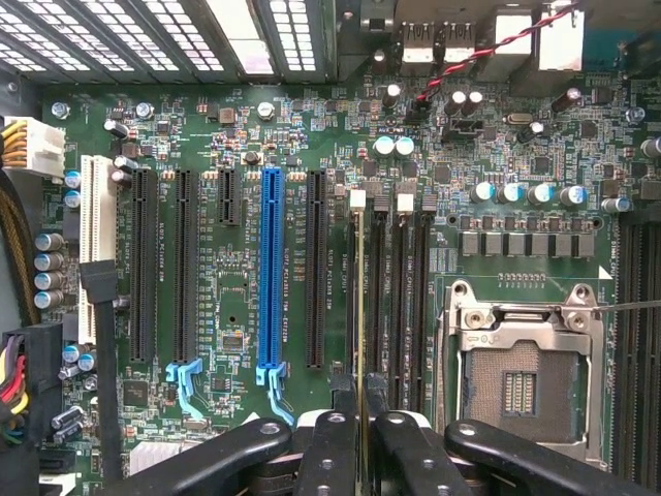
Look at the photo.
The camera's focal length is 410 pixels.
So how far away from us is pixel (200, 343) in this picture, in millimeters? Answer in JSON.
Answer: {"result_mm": 195}
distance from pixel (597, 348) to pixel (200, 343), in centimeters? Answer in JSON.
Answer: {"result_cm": 18.5}
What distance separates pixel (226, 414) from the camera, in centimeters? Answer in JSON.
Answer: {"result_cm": 19.5}
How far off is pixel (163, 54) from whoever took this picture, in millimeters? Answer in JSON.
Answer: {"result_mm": 166}
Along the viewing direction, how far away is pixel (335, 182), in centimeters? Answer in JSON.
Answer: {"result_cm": 19.1}
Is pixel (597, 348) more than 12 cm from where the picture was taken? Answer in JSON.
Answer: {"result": true}
